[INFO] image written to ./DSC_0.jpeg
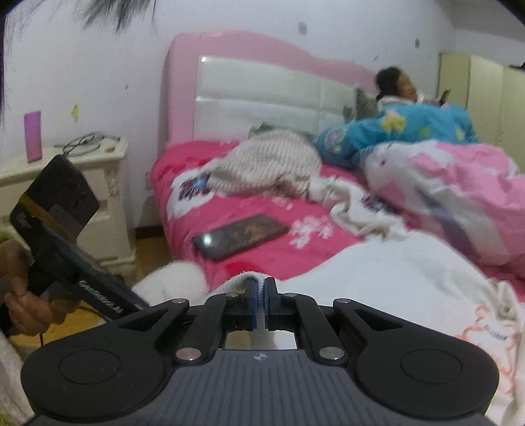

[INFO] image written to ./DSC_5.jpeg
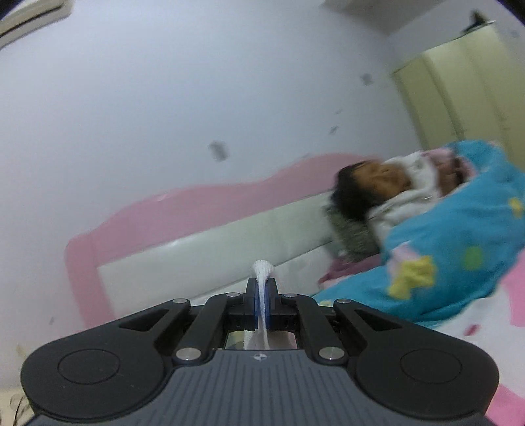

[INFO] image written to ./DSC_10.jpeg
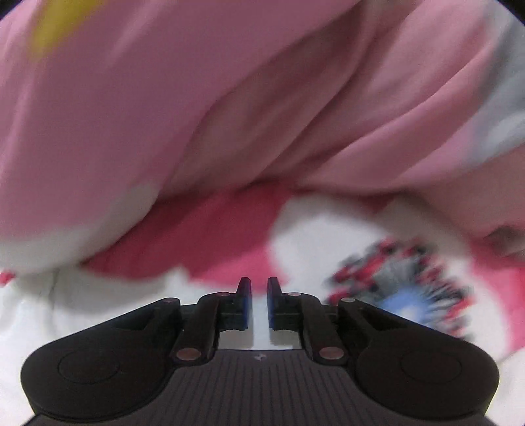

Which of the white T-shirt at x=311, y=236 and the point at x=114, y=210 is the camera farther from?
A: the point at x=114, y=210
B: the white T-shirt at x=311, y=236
B
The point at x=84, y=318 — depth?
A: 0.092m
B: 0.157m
B
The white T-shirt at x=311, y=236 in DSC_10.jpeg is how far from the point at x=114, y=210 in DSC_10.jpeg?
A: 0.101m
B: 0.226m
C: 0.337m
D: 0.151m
D
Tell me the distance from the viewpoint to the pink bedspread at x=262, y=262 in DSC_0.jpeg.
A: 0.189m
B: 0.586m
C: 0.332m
C
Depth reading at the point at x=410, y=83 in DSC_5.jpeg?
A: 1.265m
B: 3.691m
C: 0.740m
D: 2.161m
A
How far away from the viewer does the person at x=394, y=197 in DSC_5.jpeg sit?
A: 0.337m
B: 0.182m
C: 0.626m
C
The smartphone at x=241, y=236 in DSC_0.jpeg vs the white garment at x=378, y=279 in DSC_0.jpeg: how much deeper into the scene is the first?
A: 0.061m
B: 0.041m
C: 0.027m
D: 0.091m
A
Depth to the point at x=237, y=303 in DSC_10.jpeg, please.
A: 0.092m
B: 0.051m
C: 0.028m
A
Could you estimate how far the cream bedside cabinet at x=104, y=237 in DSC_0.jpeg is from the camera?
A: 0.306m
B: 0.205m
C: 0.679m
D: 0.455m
C
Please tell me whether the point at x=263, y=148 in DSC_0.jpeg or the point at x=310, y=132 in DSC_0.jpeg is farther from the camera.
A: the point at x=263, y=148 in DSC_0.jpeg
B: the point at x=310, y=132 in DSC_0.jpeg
B
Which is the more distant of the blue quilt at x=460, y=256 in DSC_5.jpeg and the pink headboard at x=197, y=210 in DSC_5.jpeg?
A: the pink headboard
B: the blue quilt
A
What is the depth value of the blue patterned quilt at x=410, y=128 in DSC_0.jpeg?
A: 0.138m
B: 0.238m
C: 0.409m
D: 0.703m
D
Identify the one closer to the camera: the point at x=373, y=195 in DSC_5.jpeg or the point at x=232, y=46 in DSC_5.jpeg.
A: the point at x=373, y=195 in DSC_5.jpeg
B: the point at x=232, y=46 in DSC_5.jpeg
A
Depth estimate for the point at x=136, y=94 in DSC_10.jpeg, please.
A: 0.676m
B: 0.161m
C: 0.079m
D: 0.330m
C
